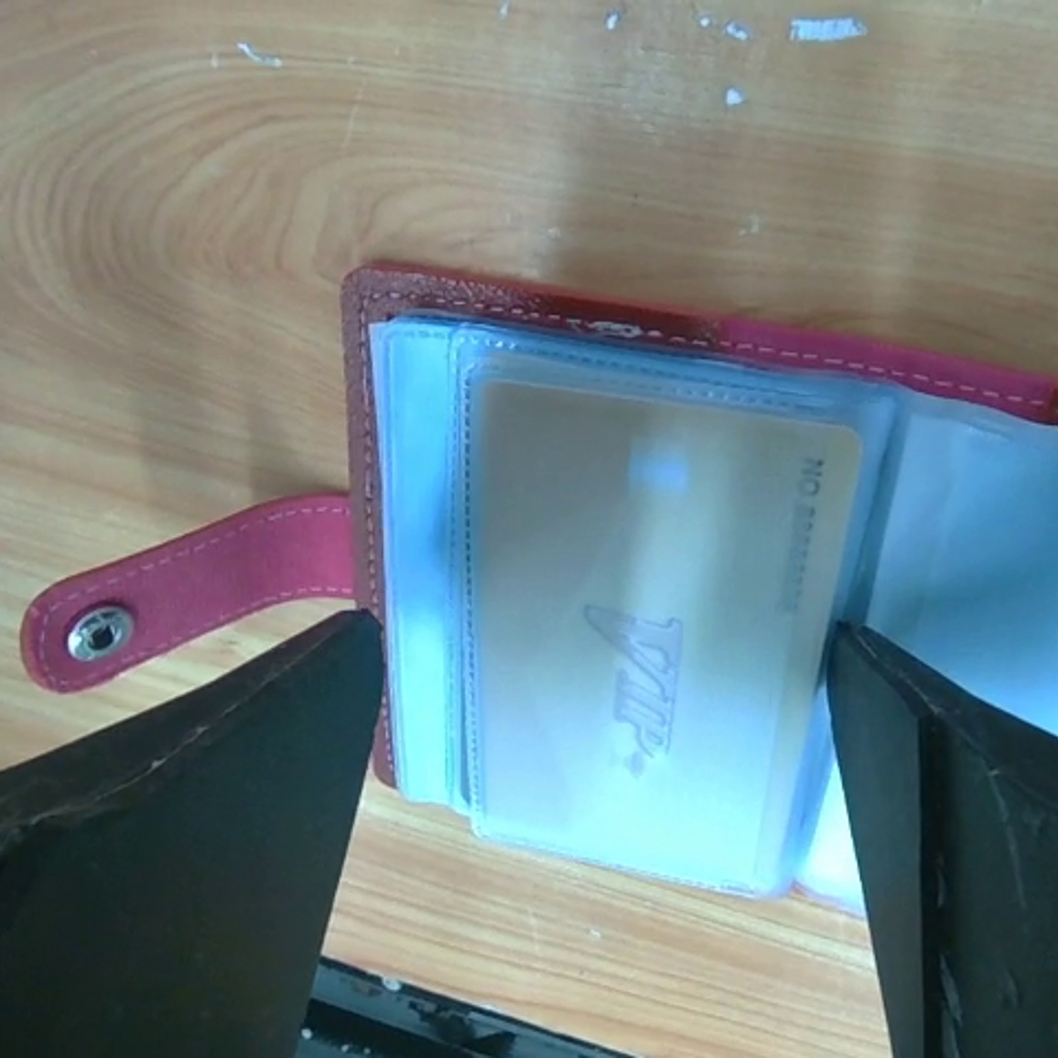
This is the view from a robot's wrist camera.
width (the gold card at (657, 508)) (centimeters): 5.6
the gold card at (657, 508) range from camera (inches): 5.4
